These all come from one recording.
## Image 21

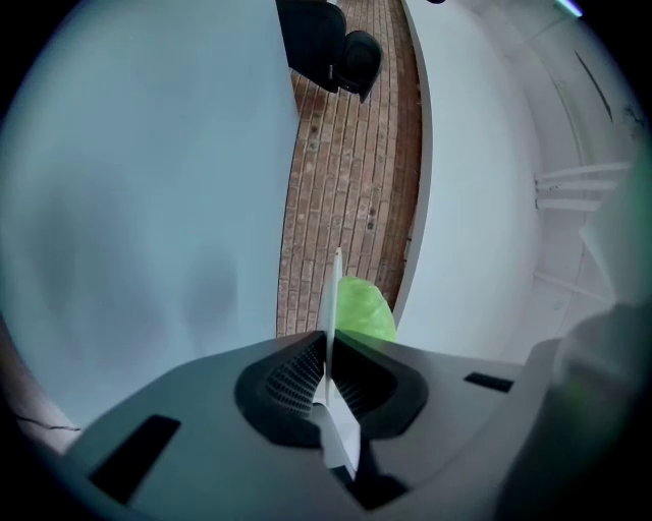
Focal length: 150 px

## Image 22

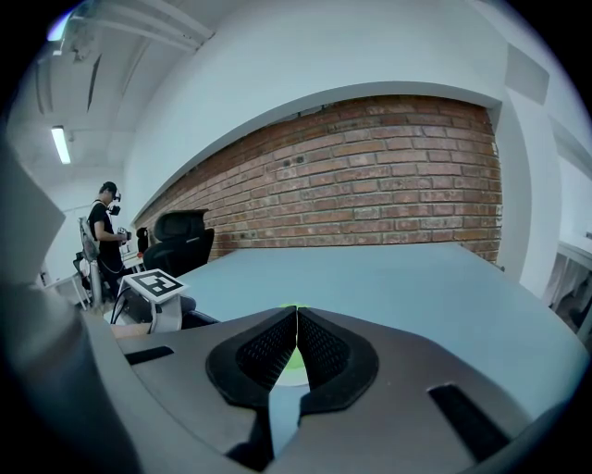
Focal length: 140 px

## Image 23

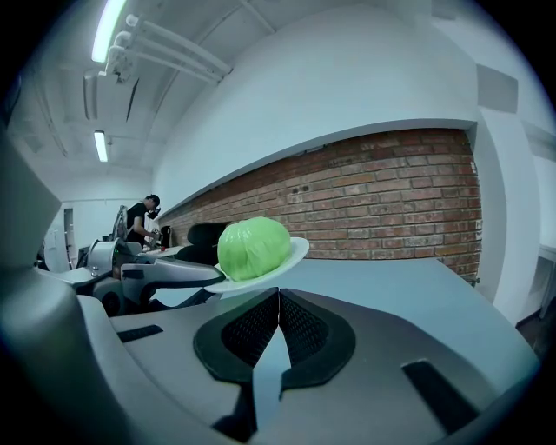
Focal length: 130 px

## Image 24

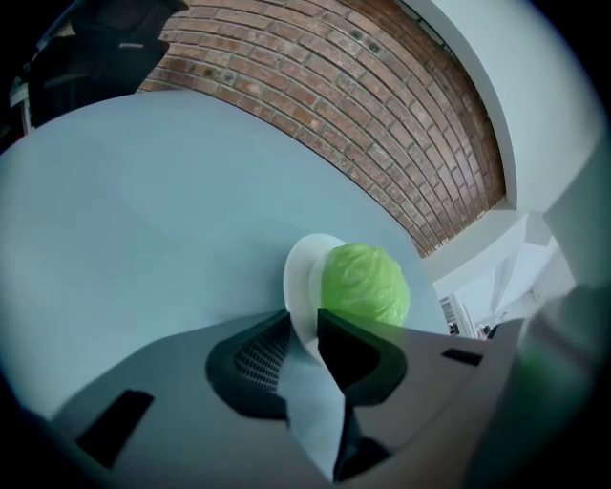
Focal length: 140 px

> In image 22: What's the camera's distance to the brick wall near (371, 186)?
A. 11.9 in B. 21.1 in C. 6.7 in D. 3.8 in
B
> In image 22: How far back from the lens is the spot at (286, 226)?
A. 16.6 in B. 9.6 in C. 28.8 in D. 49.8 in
C
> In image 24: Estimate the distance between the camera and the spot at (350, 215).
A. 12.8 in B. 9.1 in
A
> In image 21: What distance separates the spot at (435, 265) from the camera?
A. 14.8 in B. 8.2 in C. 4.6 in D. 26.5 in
D
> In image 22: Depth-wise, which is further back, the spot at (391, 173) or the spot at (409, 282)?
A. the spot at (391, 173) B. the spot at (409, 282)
A
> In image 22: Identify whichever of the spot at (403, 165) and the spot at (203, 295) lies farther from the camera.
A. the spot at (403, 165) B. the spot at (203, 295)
A
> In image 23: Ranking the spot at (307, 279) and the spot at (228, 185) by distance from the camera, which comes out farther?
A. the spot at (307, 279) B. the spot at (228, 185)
B
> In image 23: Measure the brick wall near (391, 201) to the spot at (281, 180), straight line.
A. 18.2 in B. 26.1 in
B
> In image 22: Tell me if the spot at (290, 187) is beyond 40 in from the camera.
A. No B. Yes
A
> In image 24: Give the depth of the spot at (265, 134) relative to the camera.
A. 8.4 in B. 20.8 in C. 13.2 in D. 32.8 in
C
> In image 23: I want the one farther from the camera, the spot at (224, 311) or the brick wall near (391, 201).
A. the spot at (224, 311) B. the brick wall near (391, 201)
B
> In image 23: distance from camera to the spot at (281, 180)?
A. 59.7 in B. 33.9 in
B
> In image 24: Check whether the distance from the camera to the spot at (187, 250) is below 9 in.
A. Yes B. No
A
